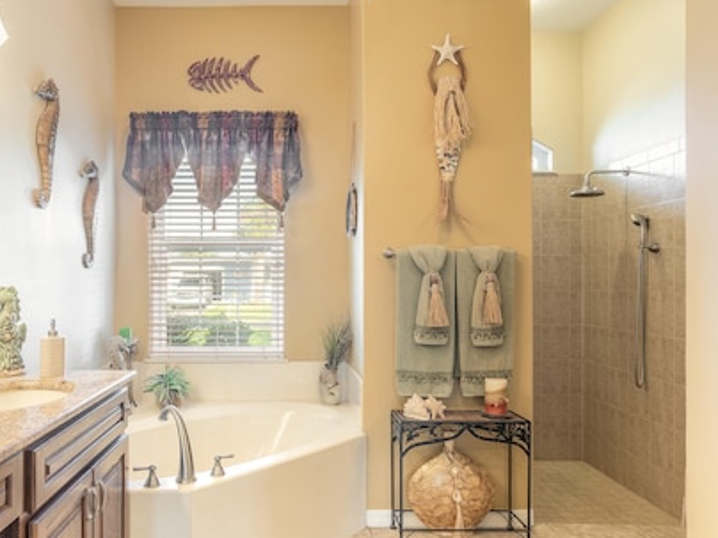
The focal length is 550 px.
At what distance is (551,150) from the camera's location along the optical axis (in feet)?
13.7

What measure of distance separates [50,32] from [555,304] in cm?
353

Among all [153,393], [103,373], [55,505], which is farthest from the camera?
[153,393]

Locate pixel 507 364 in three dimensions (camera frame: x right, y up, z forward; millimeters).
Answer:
(725, -483, 2881)

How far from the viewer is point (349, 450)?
279cm

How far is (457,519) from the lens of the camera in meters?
2.72

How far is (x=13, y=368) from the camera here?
186 cm

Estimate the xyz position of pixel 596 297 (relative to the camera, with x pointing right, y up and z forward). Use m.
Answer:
(1.57, -0.20, 3.97)

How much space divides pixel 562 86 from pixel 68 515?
4.06m

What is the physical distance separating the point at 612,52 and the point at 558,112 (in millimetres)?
485

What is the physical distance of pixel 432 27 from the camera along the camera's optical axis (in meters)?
2.96

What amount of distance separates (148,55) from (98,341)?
6.36 ft

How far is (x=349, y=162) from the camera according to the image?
12.2ft

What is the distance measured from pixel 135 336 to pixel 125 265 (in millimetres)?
487

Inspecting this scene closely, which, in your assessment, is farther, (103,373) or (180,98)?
(180,98)

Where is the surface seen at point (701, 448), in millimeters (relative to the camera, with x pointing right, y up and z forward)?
(1188, -635, 2112)

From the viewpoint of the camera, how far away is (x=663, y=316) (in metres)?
3.38

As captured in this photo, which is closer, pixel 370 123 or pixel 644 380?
pixel 370 123

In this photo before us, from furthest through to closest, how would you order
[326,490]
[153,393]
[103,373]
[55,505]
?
1. [153,393]
2. [326,490]
3. [103,373]
4. [55,505]

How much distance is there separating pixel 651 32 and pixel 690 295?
205 centimetres

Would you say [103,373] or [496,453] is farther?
[496,453]

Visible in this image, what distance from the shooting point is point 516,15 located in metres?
3.00

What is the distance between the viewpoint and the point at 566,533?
9.60 feet
